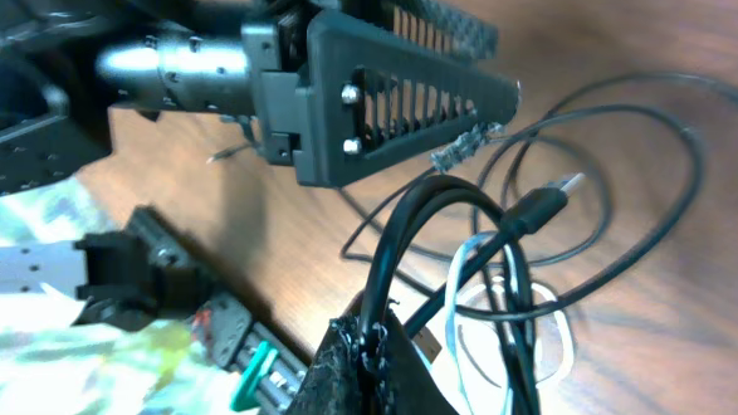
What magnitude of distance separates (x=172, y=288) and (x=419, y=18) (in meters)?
0.378

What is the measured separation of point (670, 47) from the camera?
0.336m

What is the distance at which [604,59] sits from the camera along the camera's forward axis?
35.8cm

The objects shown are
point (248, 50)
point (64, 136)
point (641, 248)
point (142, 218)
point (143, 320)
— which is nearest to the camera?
point (248, 50)

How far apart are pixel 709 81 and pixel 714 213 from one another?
0.104 m

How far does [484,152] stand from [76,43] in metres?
0.321

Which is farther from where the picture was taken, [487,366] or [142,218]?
[142,218]

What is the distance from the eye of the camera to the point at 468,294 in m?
0.364

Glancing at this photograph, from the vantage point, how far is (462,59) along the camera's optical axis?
0.741 feet

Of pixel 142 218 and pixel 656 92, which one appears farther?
pixel 142 218

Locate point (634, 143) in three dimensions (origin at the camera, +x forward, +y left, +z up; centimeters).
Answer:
(33.2, -21.2, 5.1)

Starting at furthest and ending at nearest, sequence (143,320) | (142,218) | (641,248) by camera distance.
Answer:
1. (142,218)
2. (143,320)
3. (641,248)

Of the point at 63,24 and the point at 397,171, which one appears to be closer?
the point at 63,24

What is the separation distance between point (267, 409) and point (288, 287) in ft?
0.411

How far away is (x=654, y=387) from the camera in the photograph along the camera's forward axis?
0.291 m

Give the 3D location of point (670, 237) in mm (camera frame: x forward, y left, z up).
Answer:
(307, -222, -22)

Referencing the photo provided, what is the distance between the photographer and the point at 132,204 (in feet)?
2.090

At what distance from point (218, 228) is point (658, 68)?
49.7 centimetres

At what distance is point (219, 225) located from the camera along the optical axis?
1.744 ft

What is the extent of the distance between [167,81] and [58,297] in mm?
252

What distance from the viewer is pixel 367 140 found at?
16.1 centimetres

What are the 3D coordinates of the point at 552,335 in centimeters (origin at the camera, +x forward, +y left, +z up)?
(32.7, -14.4, -10.1)

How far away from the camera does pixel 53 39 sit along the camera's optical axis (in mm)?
165
